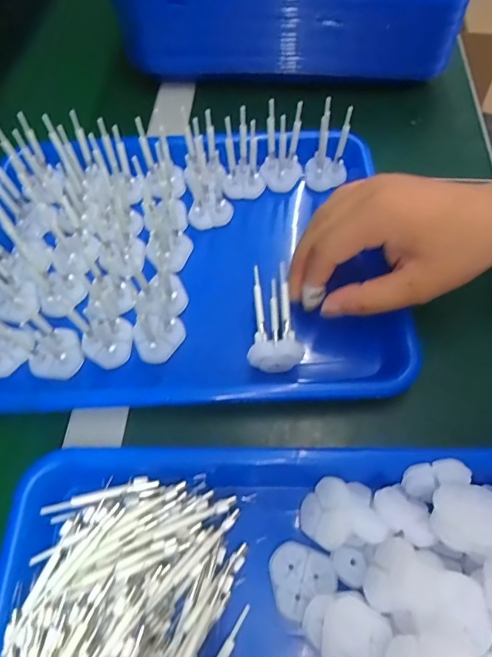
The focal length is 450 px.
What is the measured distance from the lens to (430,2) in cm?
36.6

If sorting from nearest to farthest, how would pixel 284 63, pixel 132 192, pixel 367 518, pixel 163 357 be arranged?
pixel 367 518
pixel 163 357
pixel 132 192
pixel 284 63

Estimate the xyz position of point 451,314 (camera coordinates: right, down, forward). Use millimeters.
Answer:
(167, -12, 369)

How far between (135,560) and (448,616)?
0.538ft

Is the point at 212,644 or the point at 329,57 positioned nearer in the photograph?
the point at 212,644

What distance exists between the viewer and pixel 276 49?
0.419 metres

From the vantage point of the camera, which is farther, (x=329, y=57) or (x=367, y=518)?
(x=329, y=57)

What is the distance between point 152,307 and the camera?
0.335m

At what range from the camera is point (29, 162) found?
0.365 m

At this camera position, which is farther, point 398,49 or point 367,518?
point 398,49

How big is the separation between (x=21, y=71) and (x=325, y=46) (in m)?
0.489

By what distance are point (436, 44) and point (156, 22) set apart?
10.41 inches

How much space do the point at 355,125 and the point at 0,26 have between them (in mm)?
544

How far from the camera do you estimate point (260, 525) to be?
0.285 m

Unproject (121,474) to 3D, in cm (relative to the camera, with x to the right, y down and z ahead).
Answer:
(-7.7, 8.9, 28.7)

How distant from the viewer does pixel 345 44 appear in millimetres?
408

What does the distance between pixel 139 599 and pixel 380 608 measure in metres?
0.127

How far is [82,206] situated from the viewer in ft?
1.247

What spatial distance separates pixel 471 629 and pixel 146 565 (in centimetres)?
16.8

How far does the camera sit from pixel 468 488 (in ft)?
0.880

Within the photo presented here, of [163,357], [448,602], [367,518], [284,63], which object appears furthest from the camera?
[284,63]

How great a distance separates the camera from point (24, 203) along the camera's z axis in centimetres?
36.5

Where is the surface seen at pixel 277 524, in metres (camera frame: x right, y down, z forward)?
(0.019, 0.117, 0.286)
